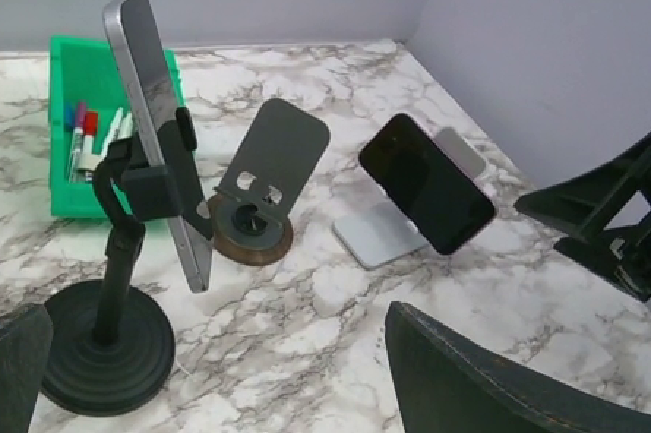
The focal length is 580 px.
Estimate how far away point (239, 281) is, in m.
0.53
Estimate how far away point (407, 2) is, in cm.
87.6
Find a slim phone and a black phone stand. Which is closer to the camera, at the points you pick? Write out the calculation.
Slim phone: at (405, 163), depth ≈ 57.9 cm
Black phone stand: at (110, 362), depth ≈ 42.6 cm
Depths: 42.6 < 57.9
Answer: black phone stand
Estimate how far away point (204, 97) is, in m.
0.68
